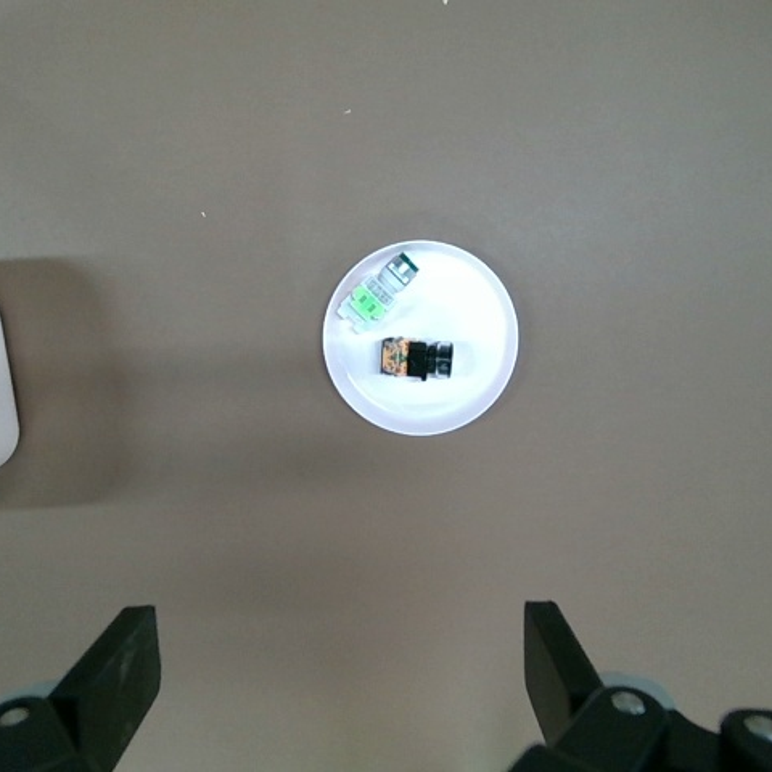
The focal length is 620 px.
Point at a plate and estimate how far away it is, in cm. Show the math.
Position in the image: (459, 304)
Endpoints: (324, 338), (517, 338)
Size in pixels = 517 - 324 = 193 px
Real size ≈ 18.3 cm
Depth = focal length * real size / size in pixels = 620 * 18.3 / 193 = 58.8 cm
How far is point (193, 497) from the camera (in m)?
0.65
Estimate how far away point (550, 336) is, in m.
0.60
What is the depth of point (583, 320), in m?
0.59
